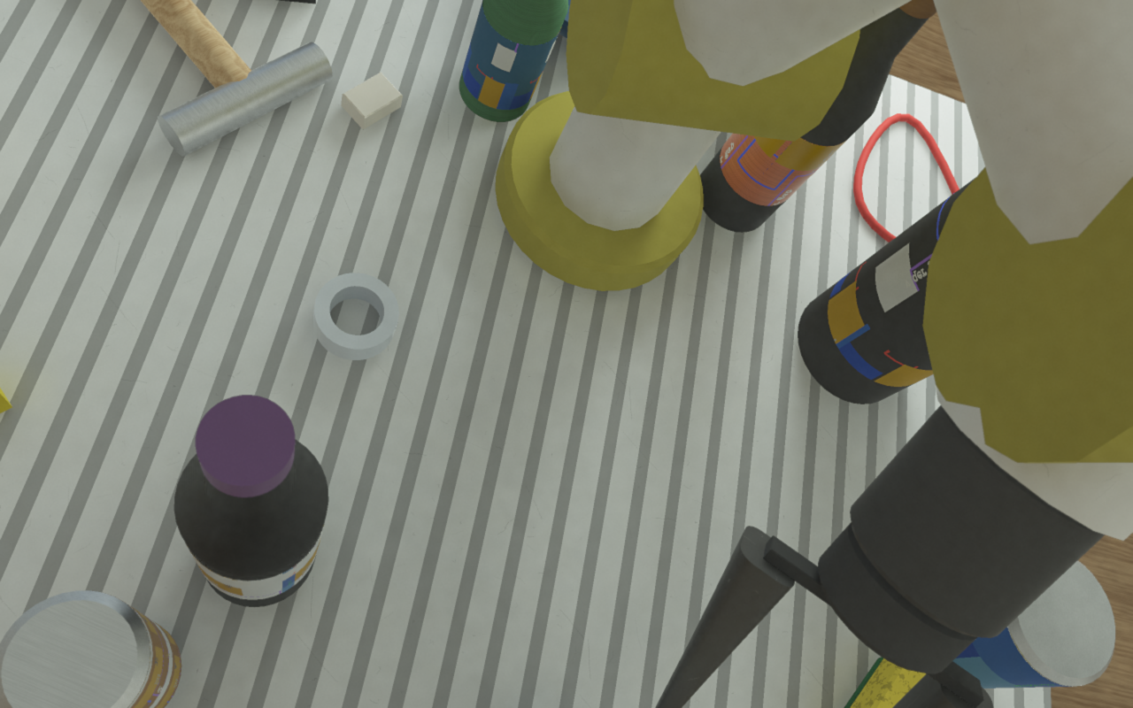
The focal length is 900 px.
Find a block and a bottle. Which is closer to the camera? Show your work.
Block: pixel (371, 100), depth ≈ 59.5 cm
Bottle: pixel (251, 503), depth ≈ 30.6 cm
Depths: 30.6 < 59.5
Closer to the camera: bottle
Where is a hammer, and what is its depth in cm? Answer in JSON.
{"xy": [229, 79], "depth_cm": 56.0}
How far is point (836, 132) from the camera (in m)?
0.547
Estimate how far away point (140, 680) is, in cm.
34.0
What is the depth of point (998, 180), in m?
0.298
